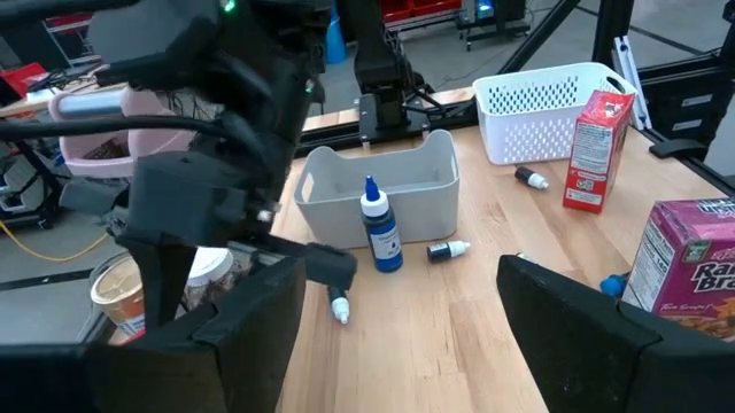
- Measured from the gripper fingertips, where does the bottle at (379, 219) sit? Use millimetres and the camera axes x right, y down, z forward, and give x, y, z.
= (-1, -9, 265)
